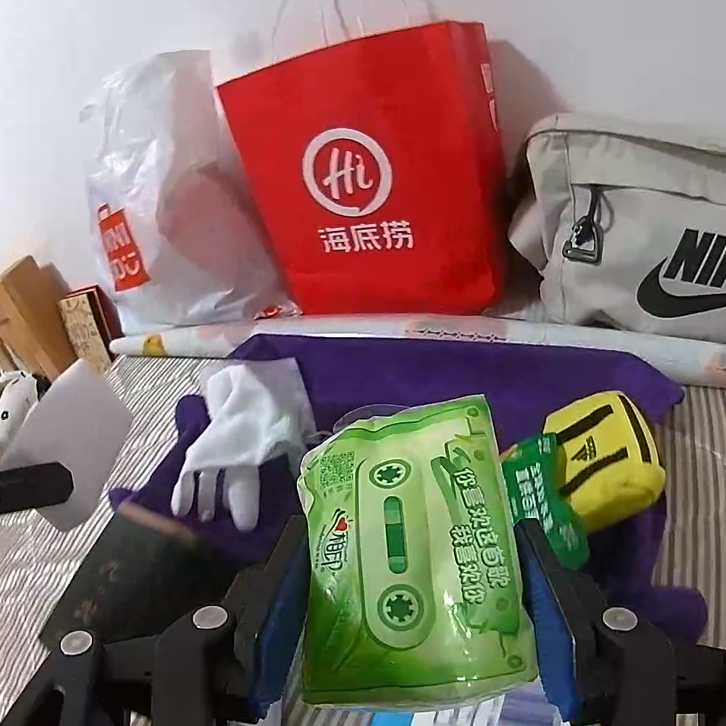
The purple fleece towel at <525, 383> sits 34.4 centimeters from the camera.
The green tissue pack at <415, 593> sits 9.2 centimeters from the camera.
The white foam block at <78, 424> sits 18.2 centimeters from the camera.
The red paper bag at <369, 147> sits 34.5 centimeters from the camera.
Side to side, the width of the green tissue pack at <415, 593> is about 4.7 centimeters.
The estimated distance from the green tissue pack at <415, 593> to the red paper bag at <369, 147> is 36.1 centimeters.
